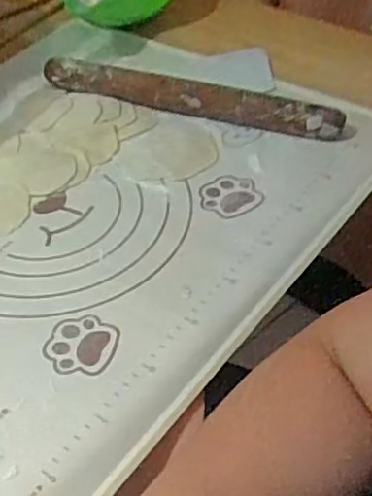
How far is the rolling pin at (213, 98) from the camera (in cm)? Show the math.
Endpoints: (44, 69), (344, 126)
Real span ≈ 27.9 cm
Apparent span = √((344 − 44)² + (126 − 69)²) = 305 px
Focal length ≈ 660 px
Depth = focal length × real span ÷ apparent span = 660 × 27.9 ÷ 305 = 60.4 cm
